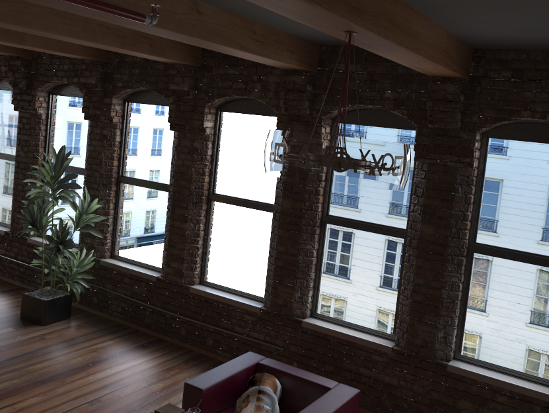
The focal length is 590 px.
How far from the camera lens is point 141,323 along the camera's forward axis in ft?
23.3

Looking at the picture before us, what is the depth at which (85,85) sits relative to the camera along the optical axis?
7174mm

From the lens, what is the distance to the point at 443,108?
476 cm

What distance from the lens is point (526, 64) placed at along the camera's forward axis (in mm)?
4547

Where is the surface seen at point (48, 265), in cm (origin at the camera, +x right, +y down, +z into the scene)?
(-275, 71, 730)

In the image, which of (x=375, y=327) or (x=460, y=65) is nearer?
(x=460, y=65)

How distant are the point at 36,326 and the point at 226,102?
337cm

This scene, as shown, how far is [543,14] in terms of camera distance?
3.31 metres

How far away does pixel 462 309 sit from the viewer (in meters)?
5.17

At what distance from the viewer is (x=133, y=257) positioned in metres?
7.37

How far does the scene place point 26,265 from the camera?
8.21 metres

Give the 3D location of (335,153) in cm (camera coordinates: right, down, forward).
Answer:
(30, -26, 282)

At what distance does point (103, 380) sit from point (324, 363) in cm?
212

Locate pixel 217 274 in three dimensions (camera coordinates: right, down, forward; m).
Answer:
(-0.64, 0.76, 6.67)

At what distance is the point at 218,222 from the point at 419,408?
112 inches

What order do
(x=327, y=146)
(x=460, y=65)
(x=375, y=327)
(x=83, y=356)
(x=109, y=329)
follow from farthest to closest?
(x=109, y=329) > (x=83, y=356) > (x=375, y=327) > (x=460, y=65) > (x=327, y=146)

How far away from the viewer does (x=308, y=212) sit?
5.81 m

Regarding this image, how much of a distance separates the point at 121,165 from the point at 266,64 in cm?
288

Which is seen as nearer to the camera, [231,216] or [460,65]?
[460,65]

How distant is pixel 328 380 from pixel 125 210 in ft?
12.3

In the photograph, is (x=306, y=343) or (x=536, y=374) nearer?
(x=536, y=374)

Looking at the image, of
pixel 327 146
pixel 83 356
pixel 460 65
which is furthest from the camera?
pixel 83 356

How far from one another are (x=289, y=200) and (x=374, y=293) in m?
1.23
